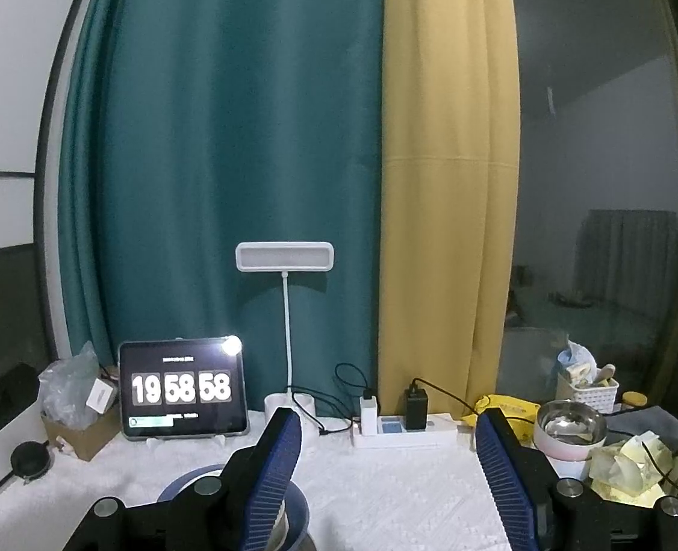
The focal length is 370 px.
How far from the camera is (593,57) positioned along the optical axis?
778mm

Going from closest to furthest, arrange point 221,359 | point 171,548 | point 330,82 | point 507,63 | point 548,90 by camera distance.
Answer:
point 171,548
point 507,63
point 330,82
point 221,359
point 548,90

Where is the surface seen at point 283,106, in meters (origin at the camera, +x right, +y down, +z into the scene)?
(-0.103, -0.294, 0.597)

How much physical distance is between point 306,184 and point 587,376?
60.1 cm

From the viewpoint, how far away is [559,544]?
50 mm

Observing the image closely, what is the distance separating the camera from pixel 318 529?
0.401 metres

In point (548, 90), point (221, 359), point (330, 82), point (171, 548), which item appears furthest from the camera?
point (548, 90)

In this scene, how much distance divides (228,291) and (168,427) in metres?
0.280

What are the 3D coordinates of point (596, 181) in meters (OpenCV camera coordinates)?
(0.710, -0.290, 0.841)

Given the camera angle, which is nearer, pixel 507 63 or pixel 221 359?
pixel 507 63

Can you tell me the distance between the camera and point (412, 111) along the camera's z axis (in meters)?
0.534

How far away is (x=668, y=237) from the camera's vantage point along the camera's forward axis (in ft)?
2.925

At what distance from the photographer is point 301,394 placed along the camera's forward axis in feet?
2.157

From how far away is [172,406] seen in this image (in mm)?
600

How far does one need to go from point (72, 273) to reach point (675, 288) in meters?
1.761

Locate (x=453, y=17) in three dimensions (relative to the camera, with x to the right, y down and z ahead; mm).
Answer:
(168, -433, 482)

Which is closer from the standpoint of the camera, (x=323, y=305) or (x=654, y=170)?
(x=323, y=305)

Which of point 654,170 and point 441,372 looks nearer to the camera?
point 441,372

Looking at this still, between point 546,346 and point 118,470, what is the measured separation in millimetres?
1010

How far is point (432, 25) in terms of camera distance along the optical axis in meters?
0.485

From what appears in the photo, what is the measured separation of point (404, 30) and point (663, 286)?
118.1cm

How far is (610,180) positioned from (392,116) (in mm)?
750

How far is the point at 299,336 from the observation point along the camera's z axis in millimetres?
657
